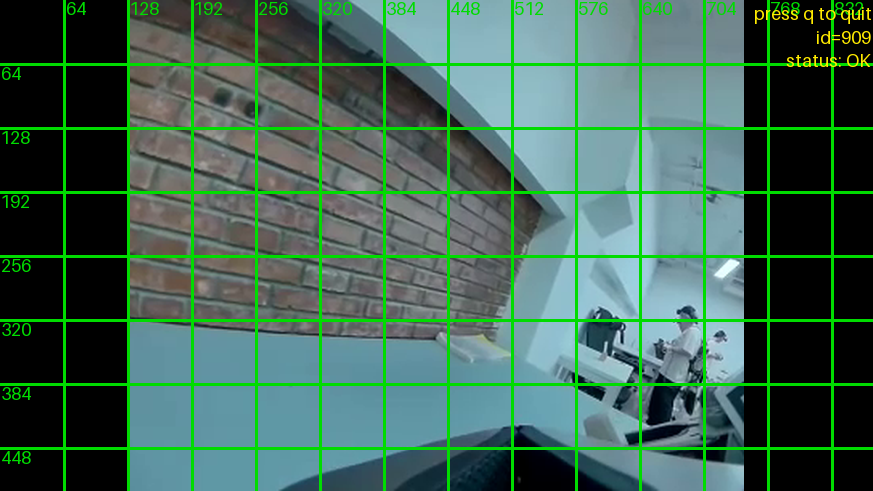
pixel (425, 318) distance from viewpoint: 813 millimeters.
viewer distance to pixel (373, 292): 693 millimeters.
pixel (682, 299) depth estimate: 3295 millimeters.
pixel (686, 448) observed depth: 73 millimeters.
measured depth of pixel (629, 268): 2114 millimeters.
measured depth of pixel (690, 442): 75 millimeters.
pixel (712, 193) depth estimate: 1798 millimeters.
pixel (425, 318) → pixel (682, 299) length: 5683 millimeters.
